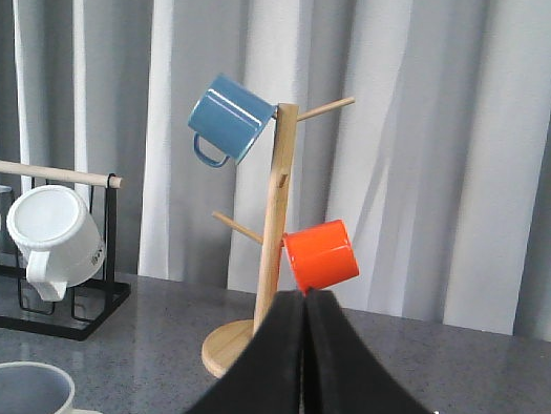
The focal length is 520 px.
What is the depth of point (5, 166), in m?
0.61
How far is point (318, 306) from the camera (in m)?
0.10
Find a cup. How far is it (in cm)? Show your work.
Location: (229, 116)
Edges: (196, 103), (253, 143)
Span in pixels = √((253 − 196)² + (143 − 103)²) = 70 px
Physical span ≈ 6.7 cm
Depth = focal length × physical span ÷ span in pixels = 520 × 6.7 ÷ 70 = 49.8 cm
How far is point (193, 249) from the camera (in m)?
0.78
